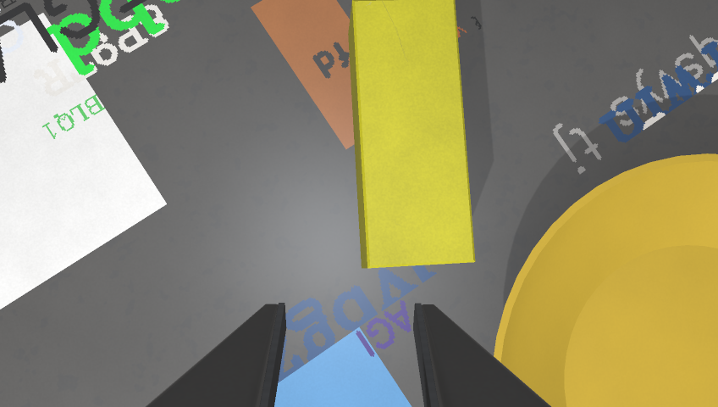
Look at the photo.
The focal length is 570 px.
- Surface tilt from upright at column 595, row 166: 90 deg
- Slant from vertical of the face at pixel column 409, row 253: 90 deg
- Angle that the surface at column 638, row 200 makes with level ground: 30 deg
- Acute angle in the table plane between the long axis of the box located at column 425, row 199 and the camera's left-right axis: 87 deg
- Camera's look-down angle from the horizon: 83 deg
